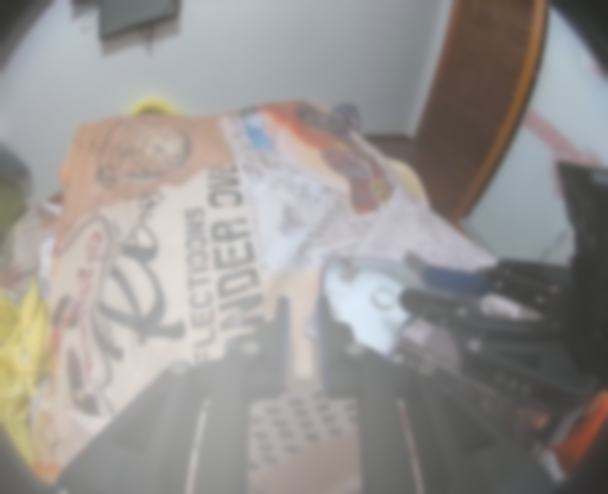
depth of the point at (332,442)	0.13m
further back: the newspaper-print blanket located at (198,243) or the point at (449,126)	the point at (449,126)
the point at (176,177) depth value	0.35m
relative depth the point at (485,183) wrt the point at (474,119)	-0.32m
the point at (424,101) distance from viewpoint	1.55m
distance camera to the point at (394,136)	1.84m
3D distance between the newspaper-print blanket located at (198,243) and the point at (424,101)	2.15m
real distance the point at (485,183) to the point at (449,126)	0.89m
